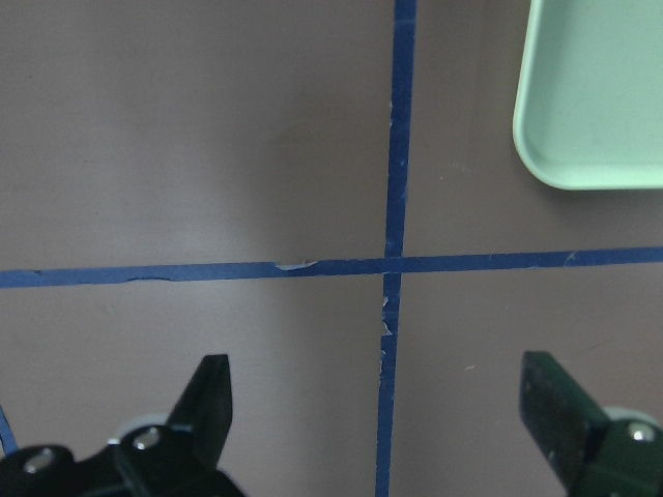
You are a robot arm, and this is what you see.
Please verify whether the lens is less than 50 centimeters from the point at (70, 244).
A) Yes
B) No
-> A)
Find the distance between the point at (453, 83) and the camera.
A) 47.2 centimeters
B) 22.6 centimeters
C) 32.6 centimeters
-> B)
I'm trying to tell which is farther from the camera, the point at (147, 46) or the point at (254, 229).
A) the point at (254, 229)
B) the point at (147, 46)
-> A)
How much distance separates the camera from the point at (9, 237)?
A) 9.0 centimeters
B) 24.5 centimeters
C) 40.4 centimeters
D) 14.9 centimeters
-> B)
Tell me how far into the scene the point at (66, 99) sits, measured from the camera.
A) 21.9 centimeters
B) 40.4 centimeters
C) 6.4 centimeters
D) 11.8 centimeters
-> A)
Less than 60 centimeters between the lens and the point at (516, 480)?
A) Yes
B) No
-> A)
